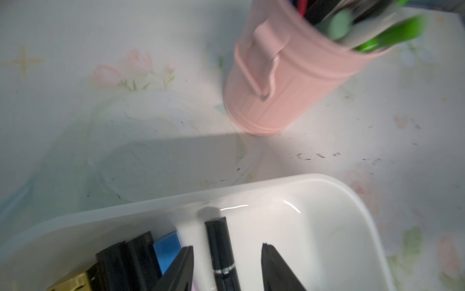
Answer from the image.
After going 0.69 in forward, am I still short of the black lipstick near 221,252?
yep
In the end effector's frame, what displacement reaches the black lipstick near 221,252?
left 0.2 in / down 2.0 in / forward 1.2 in
